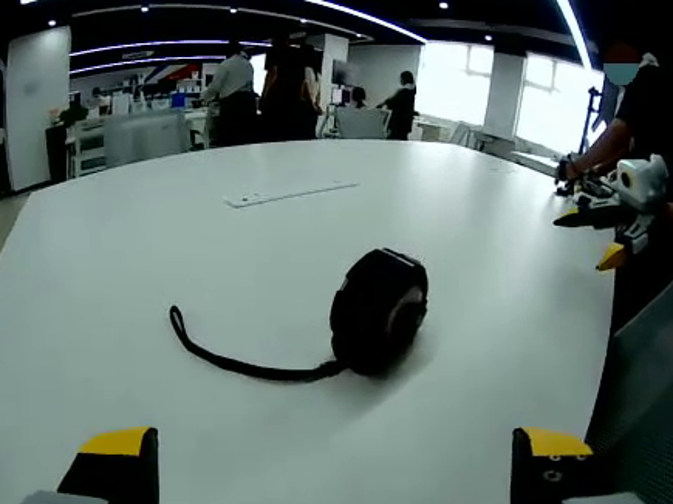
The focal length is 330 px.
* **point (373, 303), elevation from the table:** 6.3 centimeters
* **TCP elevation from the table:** 8.2 centimeters
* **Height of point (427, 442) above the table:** 0.0 centimeters
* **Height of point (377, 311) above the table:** 5.9 centimeters
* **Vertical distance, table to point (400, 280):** 7.7 centimeters
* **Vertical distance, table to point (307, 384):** 0.0 centimeters
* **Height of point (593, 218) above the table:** 11.2 centimeters
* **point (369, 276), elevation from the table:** 7.5 centimeters
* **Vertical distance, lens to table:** 19.3 centimeters
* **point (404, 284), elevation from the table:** 7.5 centimeters
